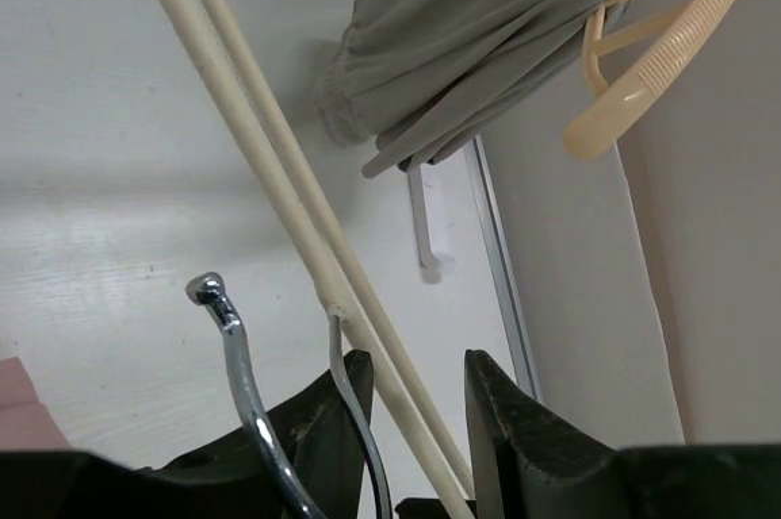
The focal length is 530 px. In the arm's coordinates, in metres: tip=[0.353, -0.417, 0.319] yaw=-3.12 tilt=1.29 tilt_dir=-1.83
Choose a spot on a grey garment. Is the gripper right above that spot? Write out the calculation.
Grey garment: at (460, 38)
Spot straight below the gripper: (130, 417)
Gap right in the image: about 0.100 m
Gap up in the image: about 0.225 m
Image right, in the arm's axes = (cos(yaw), sin(yaw)) = (cos(-3.12), sin(-3.12)) = (-1.000, -0.022)
Image up, in the arm's axes = (-sin(yaw), cos(yaw)) = (0.022, -1.000)
Move = gap right * image right + gap up * image up = 0.100 * (-1.000, -0.022) + 0.225 * (0.022, -1.000) = (-0.095, -0.227) m
New position = tip + move = (0.353, -0.417) + (-0.095, -0.227) = (0.258, -0.644) m
Distance to move = sqrt((-0.095)^2 + (-0.227)^2) = 0.246 m
Lined up (within 0.02 m)? 0.246 >= 0.02, so no
